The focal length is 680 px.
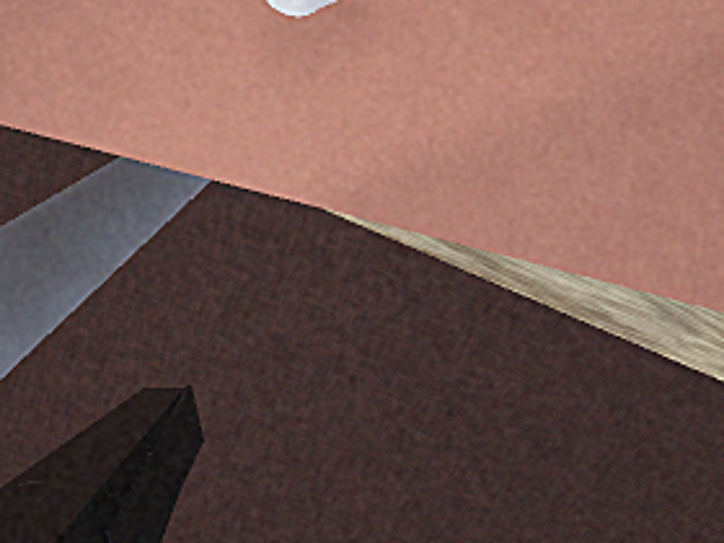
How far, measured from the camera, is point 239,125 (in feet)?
0.958

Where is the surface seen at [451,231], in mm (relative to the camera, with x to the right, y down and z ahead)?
(41, -17, 301)

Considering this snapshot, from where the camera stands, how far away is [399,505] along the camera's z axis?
54.30 inches

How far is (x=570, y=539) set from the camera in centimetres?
138.3

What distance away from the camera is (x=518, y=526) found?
1.379 m

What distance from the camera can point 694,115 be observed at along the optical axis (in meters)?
0.271

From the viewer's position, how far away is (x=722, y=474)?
4.223ft

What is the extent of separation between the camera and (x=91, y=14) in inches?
11.07

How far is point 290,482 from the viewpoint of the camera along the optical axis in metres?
1.375

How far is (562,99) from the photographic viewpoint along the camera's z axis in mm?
274
